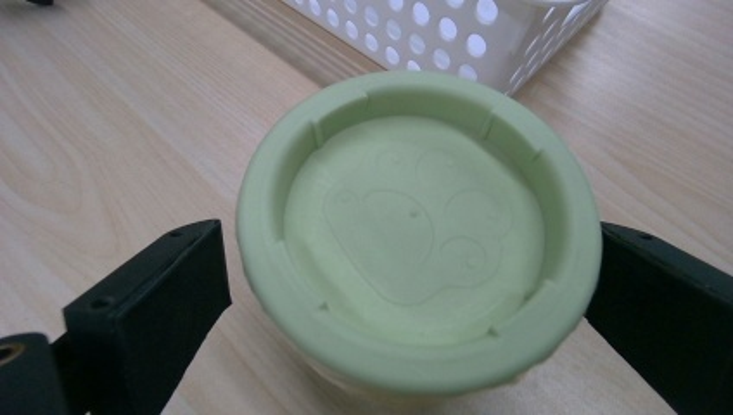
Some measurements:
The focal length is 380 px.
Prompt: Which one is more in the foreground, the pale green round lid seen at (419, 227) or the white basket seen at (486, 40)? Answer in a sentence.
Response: Out of the pale green round lid seen at (419, 227) and the white basket seen at (486, 40), closest to the camera is the pale green round lid.

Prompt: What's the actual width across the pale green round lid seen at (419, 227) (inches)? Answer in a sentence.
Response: A gripper closing on the pale green round lid seen at (419, 227) needs an opening of about 2.8 in.

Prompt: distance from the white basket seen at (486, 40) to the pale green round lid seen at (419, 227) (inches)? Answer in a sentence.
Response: The estimated distance from the pale green round lid seen at (419, 227) to the white basket seen at (486, 40) is 3.7 in.

